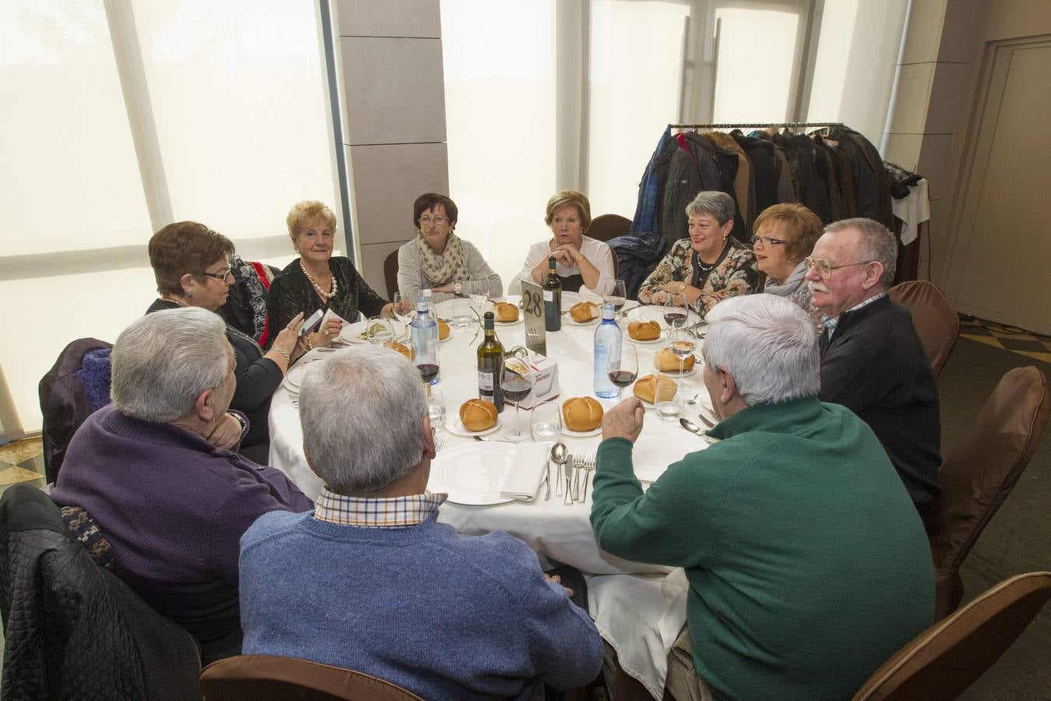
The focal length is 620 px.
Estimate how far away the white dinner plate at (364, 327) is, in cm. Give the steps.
Edges: (340, 333), (406, 330)
True span ≈ 27.6 cm
Span in pixels = √((406 − 340)² + (333 − 330)²) = 66 px
Distance = focal length × true span ÷ span in pixels = 620 × 27.6 ÷ 66 = 259.3 cm
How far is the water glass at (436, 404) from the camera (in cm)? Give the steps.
Edges: (434, 385), (439, 429)
True span ≈ 13.4 cm
Span in pixels = √((439 − 434)² + (429 − 385)²) = 44 px
Distance = focal length × true span ÷ span in pixels = 620 × 13.4 ÷ 44 = 188.8 cm
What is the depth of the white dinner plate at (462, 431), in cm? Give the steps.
Edges: (446, 419), (499, 429)
True span ≈ 15.7 cm
Span in pixels = √((499 − 446)² + (429 − 419)²) = 54 px
Distance = focal length × true span ÷ span in pixels = 620 × 15.7 ÷ 54 = 180.3 cm
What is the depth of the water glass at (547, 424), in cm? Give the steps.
Edges: (552, 401), (552, 442)
True span ≈ 11.8 cm
Span in pixels = 442 − 401 = 41 px
Distance = focal length × true span ÷ span in pixels = 620 × 11.8 ÷ 41 = 178.4 cm
